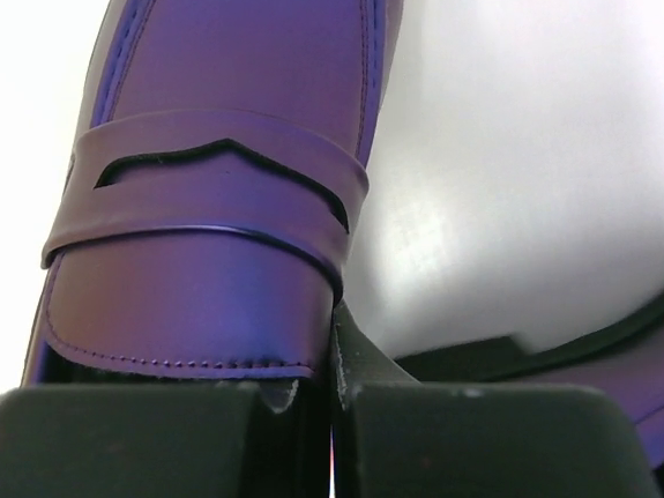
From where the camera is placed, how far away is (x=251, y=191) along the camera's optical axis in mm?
96

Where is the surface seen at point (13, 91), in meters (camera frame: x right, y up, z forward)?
(-0.132, 0.065, 0.182)

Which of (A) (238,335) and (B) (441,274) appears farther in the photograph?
(B) (441,274)

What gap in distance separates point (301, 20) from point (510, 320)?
149 mm

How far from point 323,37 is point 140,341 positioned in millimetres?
87

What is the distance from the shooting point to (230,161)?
0.097 meters

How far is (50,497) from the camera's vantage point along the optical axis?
0.030 m

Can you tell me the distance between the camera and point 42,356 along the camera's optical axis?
0.283 feet

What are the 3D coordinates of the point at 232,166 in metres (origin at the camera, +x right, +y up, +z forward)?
(-0.021, 0.018, 0.097)

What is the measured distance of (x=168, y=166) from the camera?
96 millimetres

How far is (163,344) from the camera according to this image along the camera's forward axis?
0.082 m

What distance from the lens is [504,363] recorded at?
181 mm

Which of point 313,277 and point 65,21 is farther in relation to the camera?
point 65,21

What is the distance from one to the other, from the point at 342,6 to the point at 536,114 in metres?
0.099

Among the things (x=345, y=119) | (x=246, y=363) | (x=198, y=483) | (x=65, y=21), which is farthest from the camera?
(x=65, y=21)

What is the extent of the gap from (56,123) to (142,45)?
10.2 centimetres

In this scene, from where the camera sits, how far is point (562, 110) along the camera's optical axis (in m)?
0.179

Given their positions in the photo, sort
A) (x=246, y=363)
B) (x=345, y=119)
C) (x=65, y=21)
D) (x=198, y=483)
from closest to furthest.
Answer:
1. (x=198, y=483)
2. (x=246, y=363)
3. (x=345, y=119)
4. (x=65, y=21)

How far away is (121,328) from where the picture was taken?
0.084 metres

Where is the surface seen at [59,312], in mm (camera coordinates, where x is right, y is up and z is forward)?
(-54, -13, 89)

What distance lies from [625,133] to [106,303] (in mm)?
195

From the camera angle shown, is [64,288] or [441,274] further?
[441,274]

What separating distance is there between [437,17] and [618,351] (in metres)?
0.145
